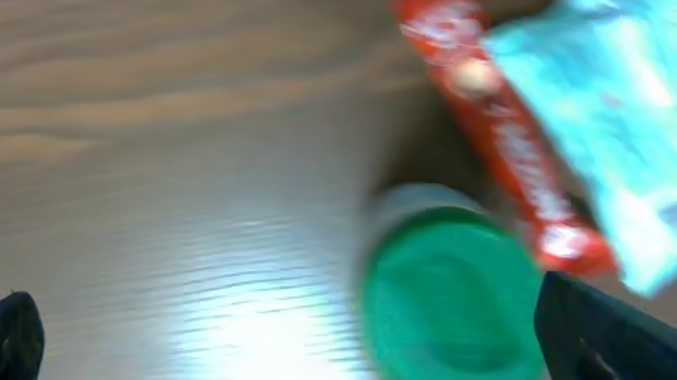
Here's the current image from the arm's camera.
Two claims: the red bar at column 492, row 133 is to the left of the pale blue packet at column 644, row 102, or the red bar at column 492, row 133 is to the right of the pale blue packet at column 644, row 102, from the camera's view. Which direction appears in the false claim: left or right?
Right.
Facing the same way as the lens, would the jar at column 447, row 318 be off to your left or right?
Right.
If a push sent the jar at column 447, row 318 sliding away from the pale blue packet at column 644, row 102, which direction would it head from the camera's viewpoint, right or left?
Left.
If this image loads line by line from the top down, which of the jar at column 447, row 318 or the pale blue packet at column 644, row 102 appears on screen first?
The pale blue packet.
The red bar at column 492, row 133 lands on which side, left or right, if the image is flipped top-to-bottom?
Right.
